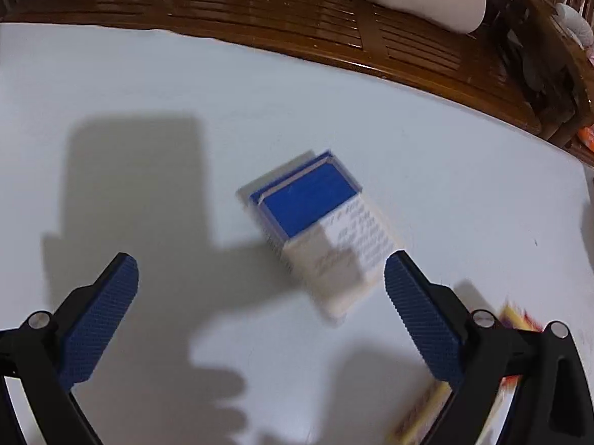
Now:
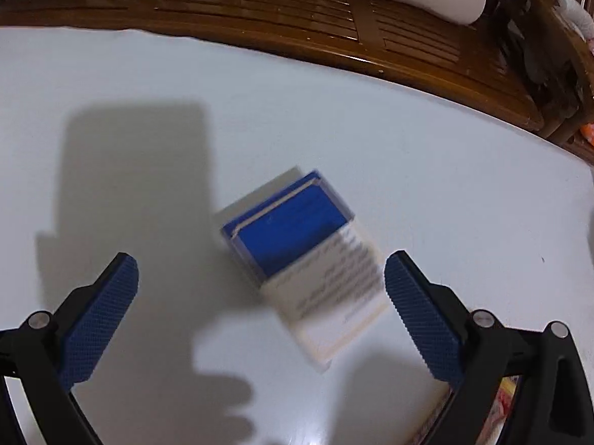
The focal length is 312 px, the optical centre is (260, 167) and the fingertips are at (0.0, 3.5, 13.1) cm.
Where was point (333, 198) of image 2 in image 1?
[344, 174]
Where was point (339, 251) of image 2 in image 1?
[350, 217]
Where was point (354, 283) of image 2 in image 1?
[365, 245]
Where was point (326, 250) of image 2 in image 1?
[339, 216]
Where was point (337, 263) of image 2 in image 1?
[348, 227]
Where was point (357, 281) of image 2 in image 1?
[367, 243]
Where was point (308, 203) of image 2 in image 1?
[322, 177]
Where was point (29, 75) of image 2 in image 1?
[57, 68]
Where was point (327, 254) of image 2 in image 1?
[340, 219]
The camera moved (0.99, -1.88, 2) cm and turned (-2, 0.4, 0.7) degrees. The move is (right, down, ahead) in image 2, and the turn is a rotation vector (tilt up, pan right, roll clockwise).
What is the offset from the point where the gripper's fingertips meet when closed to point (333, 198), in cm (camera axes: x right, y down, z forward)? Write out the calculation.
In image 1: (344, 174)
Lens distortion: small
Corrected for the turn = (344, 174) rotated by (2, -0.4, -0.7) degrees = (342, 162)
Disparity in y = 162 − 198 = -36 px
Pixels from centre = 162 − 167 = -5 px
Depth = (focal length × move down − pixels from centre × move ahead) / disparity = (312 × (-1.88) − (-5) × 2) / (-36) = (-586.56 − (-10)) / (-36) = -576.56 / (-36) = 16.0 cm
Right of the camera = (x − centre x) × depth / focal length = (333 − 260) × 16.0 / 312 = 3.7 cm
Down from the camera = (y − centre y) × depth / focal length = (198 − 167) × 16.0 / 312 = 1.6 cm
From the fingertips = (right, down, depth) − fingertips = (3.7, 1.6, 16.0) − (0.0, 3.5, 13.1) = (3.7, -1.9, 2.9) cm
Is that point where the fingertips would close? no
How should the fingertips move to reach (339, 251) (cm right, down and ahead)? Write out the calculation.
In image 1: (350, 217)
Lens distortion: small
Corrected for the turn = (350, 217) rotated by (2, -0.4, -0.7) degrees = (348, 205)
Disparity in y = 205 − 251 = -46 px
Pixels from centre = 205 − 167 = 38 px
Depth = (focal length × move down − pixels from centre × move ahead) / disparity = (312 × (-1.88) − 38 × 2) / (-46) = (-586.56 − 76) / (-46) = -662.56 / (-46) = 14.4 cm
Right of the camera ≈ 3.8 cm
Down from the camera ≈ 4.1 cm
From the fingertips = (right, down, depth) − fingertips = (3.8, 4.1, 14.4) − (0.0, 3.5, 13.1) = (3.8, 0.6, 1.3) cm
Is that point where the fingertips would close? maybe
